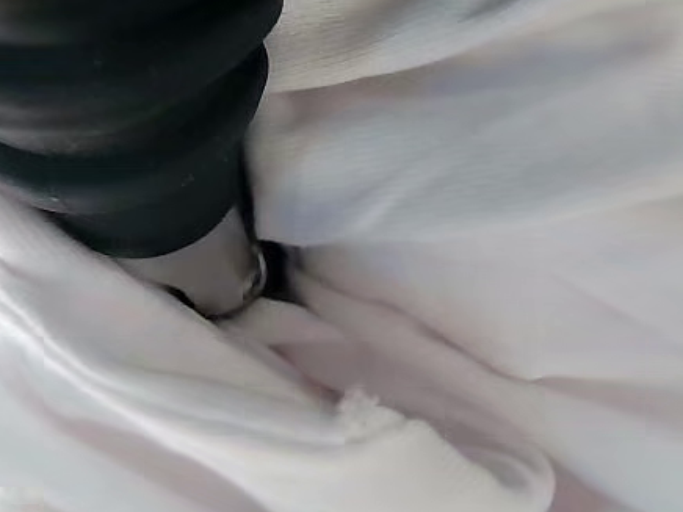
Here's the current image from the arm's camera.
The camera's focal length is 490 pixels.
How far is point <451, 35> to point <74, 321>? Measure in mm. around 64 millimetres
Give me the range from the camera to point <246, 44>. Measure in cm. around 5.9 centimetres
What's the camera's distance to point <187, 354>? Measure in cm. around 7.1 centimetres
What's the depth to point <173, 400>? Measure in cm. around 6.9 centimetres
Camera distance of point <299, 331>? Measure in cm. around 9.1 centimetres
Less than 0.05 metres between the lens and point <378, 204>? no
